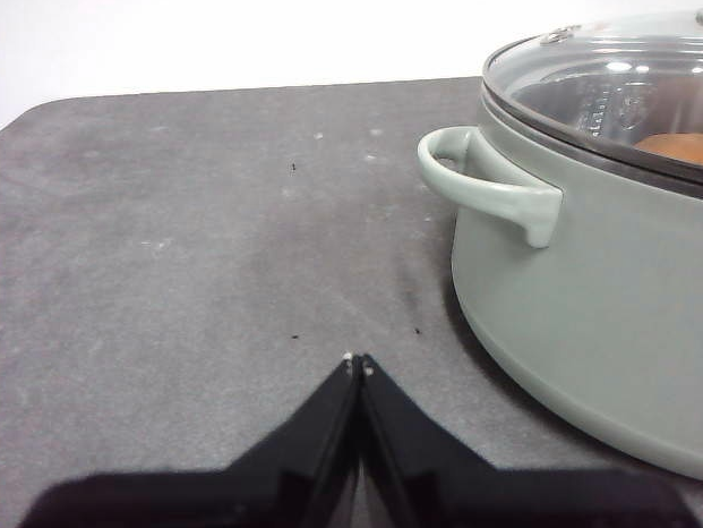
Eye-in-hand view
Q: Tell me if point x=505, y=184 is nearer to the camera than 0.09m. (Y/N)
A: N
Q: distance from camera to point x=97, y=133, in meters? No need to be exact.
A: Looks like 0.60m.
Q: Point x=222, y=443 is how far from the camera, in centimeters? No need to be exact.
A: Point x=222, y=443 sits about 25cm away.
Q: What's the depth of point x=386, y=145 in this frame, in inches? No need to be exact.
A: 22in from the camera.
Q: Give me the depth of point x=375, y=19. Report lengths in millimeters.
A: Maybe 715mm.
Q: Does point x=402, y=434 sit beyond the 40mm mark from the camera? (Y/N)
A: Y
